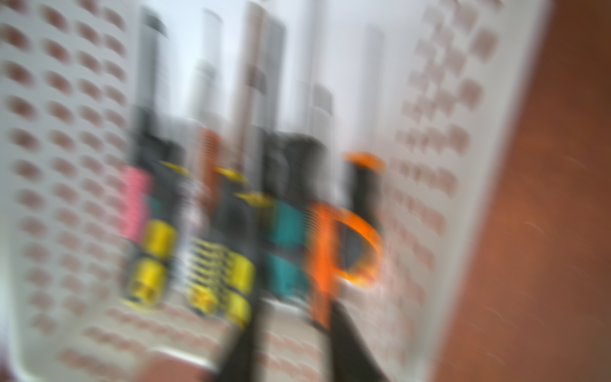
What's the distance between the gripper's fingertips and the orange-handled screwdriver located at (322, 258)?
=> approx. 5.6 centimetres
